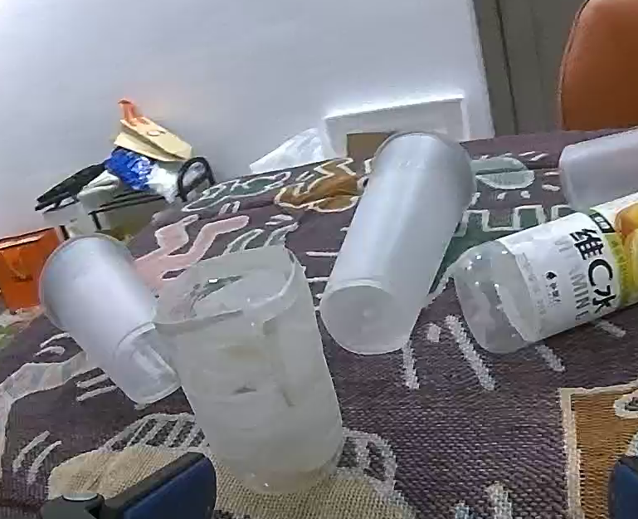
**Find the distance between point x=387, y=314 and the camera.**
35cm

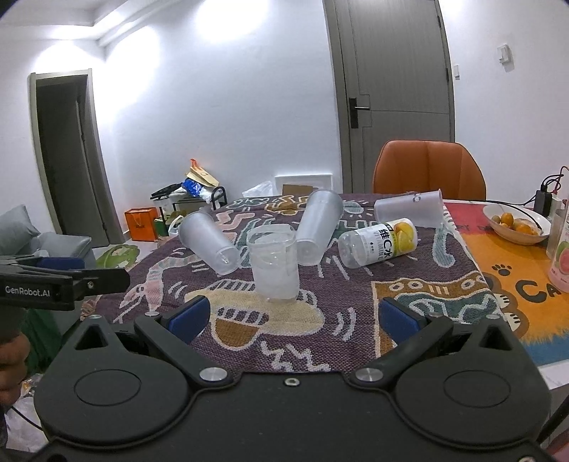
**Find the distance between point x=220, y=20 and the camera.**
161cm

